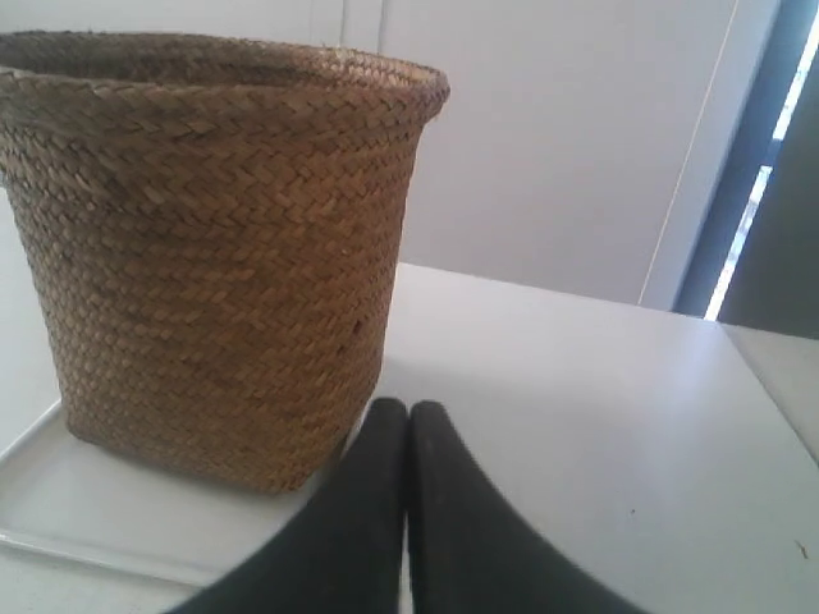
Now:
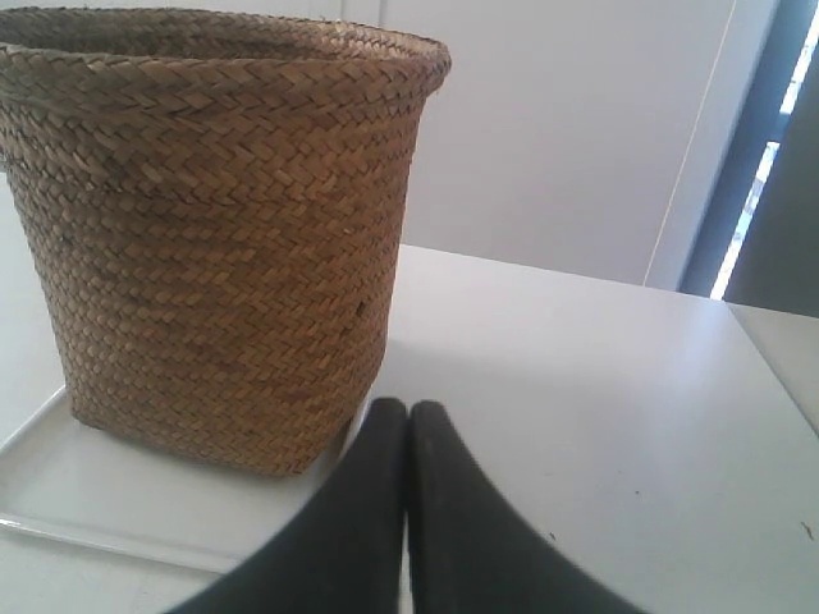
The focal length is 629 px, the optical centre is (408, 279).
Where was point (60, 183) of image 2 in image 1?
[62, 203]
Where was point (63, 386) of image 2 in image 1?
[58, 401]
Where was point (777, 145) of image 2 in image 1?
[770, 168]
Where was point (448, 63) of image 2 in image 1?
[447, 91]
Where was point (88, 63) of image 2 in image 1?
[94, 89]
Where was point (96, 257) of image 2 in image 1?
[95, 275]
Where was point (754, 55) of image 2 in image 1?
[749, 79]
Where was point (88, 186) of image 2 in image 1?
[90, 206]
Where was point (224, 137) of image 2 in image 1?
[226, 161]
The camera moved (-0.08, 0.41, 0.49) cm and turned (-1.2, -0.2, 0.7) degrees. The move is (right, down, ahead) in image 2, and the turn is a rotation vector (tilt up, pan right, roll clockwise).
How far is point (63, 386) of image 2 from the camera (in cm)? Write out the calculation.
Same point in image 1: (58, 401)
Lens distortion: small
Without the rotation = (58, 401) rotated by (1.2, 0.2, -0.7) degrees = (64, 391)
Disparity in y = 391 − 386 = 5 px, too small to triangulate
Depth by eye ≈ 43.3 cm
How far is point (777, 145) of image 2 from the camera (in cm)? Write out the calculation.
Same point in image 1: (770, 168)
Lens distortion: small
Without the rotation = (770, 168) rotated by (1.2, 0.2, -0.7) degrees = (773, 150)
Disparity in y = 150 − 145 = 5 px, too small to triangulate
Depth by eye ≈ 88.3 cm
